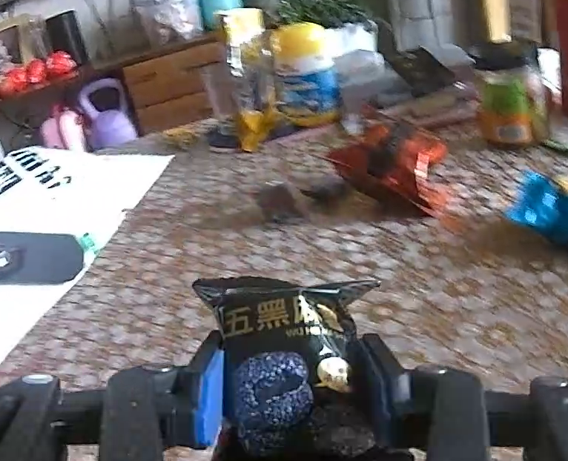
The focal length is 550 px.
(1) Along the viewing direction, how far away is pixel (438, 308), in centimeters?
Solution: Roughly 28.9 centimeters from the viewpoint.
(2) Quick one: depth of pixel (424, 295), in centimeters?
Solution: It's about 30.3 centimeters away.
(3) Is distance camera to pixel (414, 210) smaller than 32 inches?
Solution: Yes
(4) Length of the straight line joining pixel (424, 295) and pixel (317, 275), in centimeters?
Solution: It comes to 7.2 centimeters.
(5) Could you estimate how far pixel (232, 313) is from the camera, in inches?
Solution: Around 5.5 inches.
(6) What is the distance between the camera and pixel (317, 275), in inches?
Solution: Pixel (317, 275) sits about 13.6 inches away.
